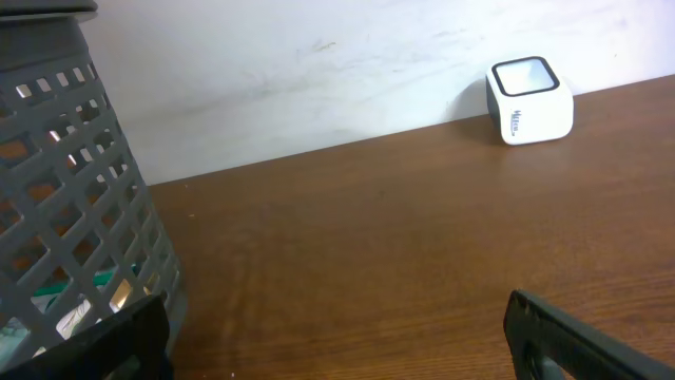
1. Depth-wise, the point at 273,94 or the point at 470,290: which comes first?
The point at 470,290 is nearer.
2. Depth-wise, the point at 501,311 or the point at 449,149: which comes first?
The point at 501,311 is nearer.
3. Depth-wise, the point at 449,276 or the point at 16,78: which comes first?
The point at 16,78 is nearer.
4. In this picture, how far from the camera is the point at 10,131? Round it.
The camera is 0.17 m from the point at 10,131.
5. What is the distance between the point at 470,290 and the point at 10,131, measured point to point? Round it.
~0.33 m
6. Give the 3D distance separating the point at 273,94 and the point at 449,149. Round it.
0.30 m or so.
